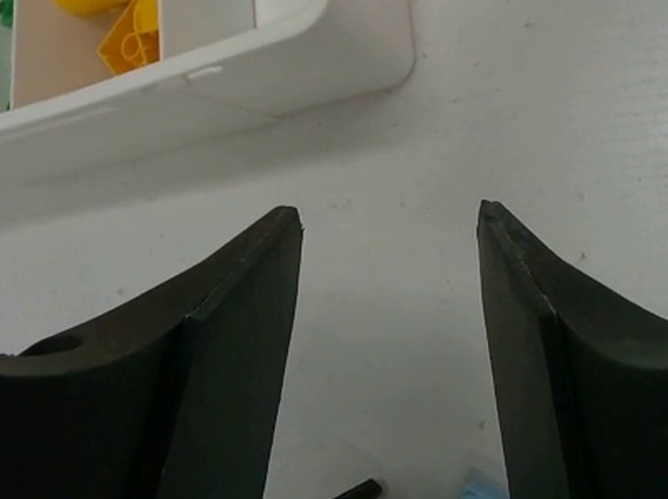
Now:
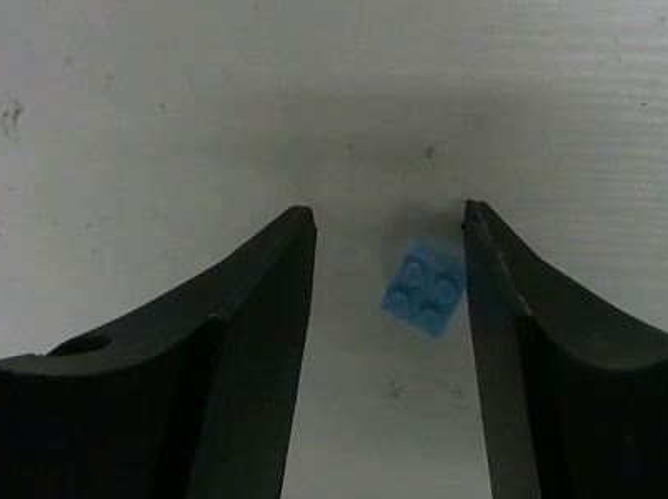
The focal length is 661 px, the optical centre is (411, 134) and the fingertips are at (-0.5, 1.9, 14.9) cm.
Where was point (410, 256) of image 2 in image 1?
[468, 491]
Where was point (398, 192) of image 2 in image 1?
[467, 448]
